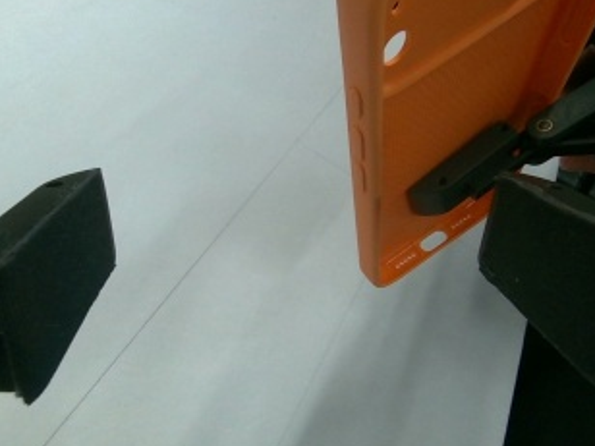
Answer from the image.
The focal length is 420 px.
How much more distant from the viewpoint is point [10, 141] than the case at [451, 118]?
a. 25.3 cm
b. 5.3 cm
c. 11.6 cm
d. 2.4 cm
c

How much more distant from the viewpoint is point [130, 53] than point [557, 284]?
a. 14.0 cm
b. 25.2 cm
b

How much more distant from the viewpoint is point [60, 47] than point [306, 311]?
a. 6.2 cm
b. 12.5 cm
a

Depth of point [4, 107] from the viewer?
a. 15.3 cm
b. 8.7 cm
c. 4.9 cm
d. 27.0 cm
d

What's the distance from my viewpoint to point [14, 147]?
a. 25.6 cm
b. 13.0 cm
a

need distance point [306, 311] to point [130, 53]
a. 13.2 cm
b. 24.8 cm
b

